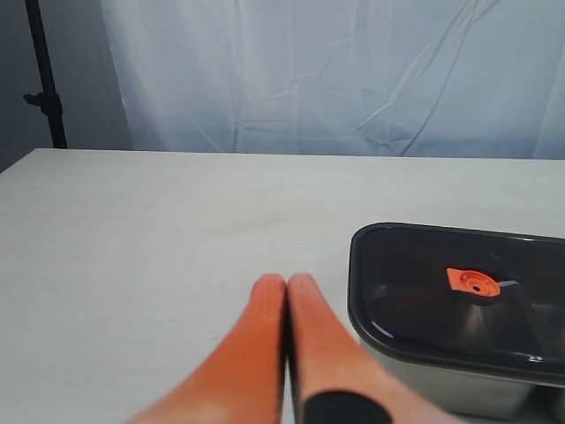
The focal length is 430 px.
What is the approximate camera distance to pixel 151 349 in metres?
0.349

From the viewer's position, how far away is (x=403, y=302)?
29.3 cm

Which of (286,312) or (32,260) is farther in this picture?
(32,260)

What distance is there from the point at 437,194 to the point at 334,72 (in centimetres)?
25.2

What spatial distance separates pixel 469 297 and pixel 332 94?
1.524 feet

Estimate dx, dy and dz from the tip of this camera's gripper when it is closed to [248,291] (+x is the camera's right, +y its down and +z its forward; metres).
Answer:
(-0.032, 0.061, 0.289)

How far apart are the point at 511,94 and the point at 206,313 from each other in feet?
1.895

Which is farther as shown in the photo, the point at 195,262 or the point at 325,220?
the point at 325,220

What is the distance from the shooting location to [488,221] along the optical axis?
1.705 feet

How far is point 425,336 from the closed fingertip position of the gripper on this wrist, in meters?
0.179

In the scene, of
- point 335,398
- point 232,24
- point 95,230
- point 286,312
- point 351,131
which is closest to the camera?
point 335,398

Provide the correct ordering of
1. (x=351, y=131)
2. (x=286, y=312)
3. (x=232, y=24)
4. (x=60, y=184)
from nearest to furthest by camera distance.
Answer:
(x=286, y=312), (x=60, y=184), (x=232, y=24), (x=351, y=131)

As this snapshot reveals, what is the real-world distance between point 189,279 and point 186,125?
1.289ft

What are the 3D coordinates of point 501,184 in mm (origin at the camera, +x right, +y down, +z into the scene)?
(305, -11, 605)

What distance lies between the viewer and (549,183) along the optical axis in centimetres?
60.6

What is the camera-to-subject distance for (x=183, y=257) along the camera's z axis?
1.488ft

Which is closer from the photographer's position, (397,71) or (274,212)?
(274,212)

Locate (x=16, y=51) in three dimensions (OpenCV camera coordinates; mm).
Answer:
(-429, -228, 711)

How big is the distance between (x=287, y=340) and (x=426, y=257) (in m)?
0.262

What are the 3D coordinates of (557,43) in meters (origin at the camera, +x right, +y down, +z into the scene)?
(0.401, -0.216, 0.637)

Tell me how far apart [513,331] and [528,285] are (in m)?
0.056

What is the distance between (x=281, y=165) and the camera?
2.141 feet

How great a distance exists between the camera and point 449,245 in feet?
1.161

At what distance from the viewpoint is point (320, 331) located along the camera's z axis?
0.281 ft

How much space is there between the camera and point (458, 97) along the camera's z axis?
69.0 cm

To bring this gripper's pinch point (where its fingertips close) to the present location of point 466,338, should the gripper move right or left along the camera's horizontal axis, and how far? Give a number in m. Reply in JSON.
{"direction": "right", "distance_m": 0.111}

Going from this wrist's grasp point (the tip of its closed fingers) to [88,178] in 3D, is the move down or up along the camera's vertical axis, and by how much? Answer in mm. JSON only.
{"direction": "up", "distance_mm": 51}
